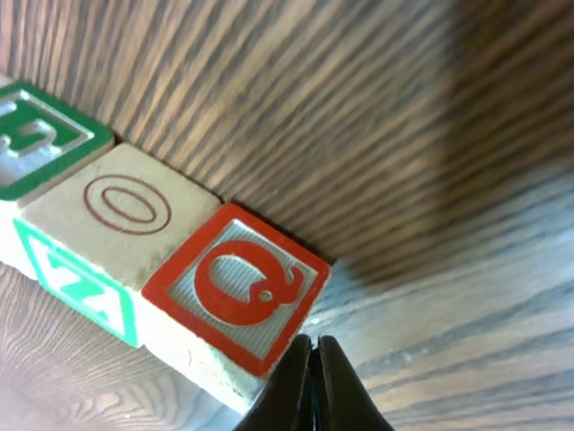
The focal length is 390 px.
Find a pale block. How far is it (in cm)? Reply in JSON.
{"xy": [107, 225], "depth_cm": 8.3}
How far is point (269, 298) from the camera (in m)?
0.084
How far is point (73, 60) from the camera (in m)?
0.088
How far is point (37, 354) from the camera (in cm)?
32.2
